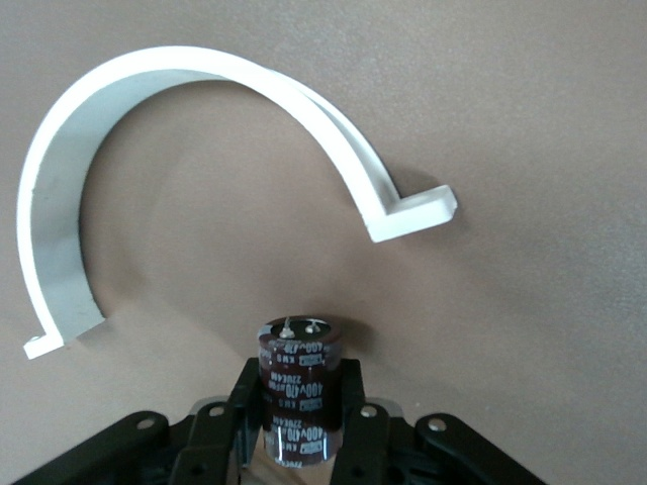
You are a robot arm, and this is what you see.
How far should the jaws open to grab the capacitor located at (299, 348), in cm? 2.7 cm.
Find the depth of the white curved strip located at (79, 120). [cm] 14.9 cm.
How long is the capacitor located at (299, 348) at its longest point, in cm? 5.2 cm.
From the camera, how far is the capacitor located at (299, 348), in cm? 13.2 cm.
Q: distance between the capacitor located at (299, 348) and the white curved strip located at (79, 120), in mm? 120 mm.
